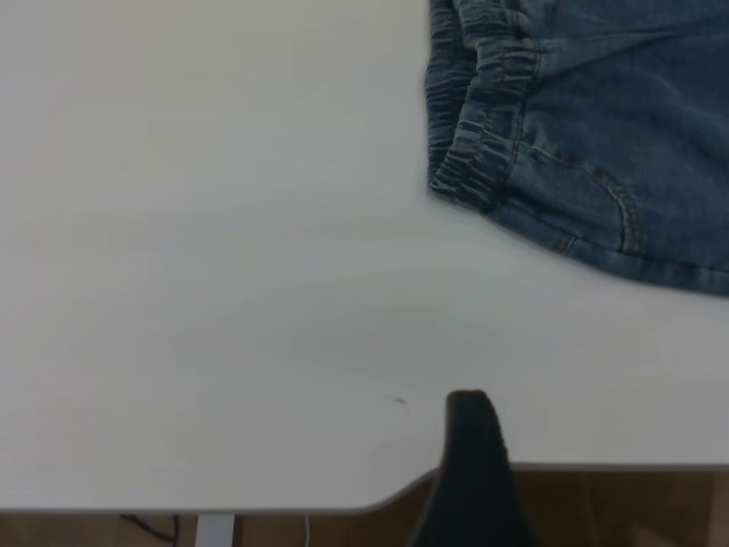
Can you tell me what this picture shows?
A blue denim garment with a gathered elastic edge lies on a white tabletop, with a dark, blurry object poking in at the bottom and a brown floor below.

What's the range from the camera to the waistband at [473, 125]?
0.456m

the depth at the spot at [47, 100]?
0.502m

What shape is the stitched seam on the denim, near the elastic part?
A curved arc

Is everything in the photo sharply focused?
No, the image is somewhat soft, and the dark object at the bottom is blurry.

